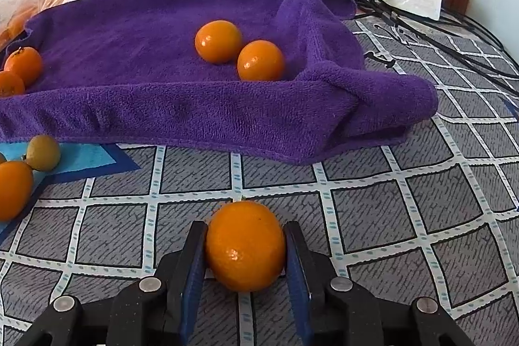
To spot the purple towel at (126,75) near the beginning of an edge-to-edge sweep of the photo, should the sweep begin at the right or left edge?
left

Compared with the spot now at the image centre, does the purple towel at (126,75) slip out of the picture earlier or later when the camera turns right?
earlier

